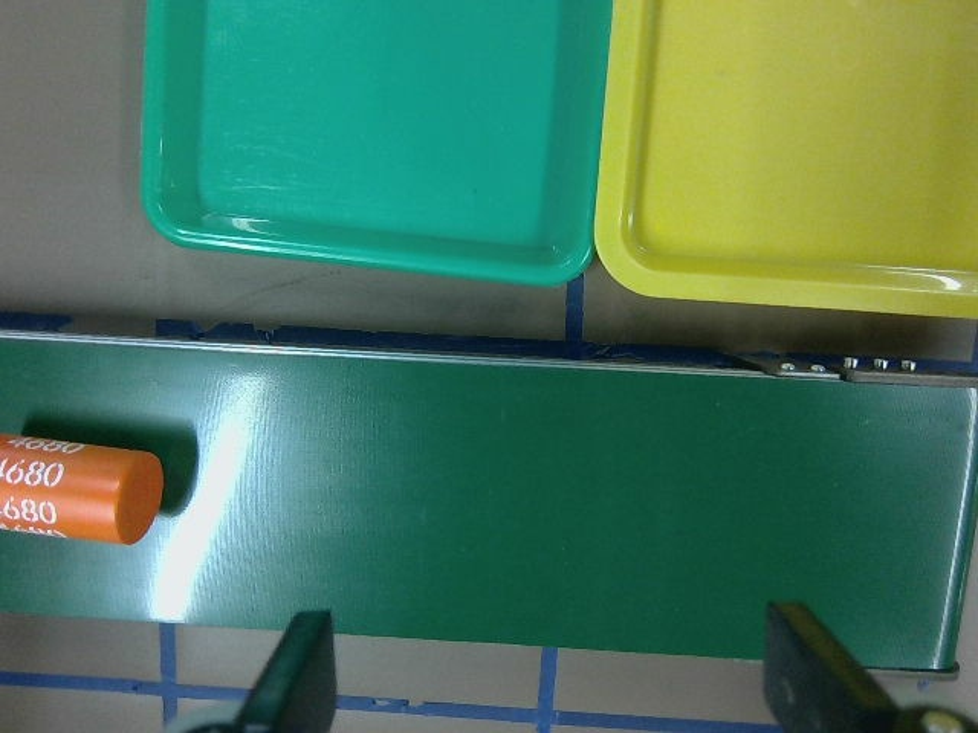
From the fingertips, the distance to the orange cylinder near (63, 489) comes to 27 cm.
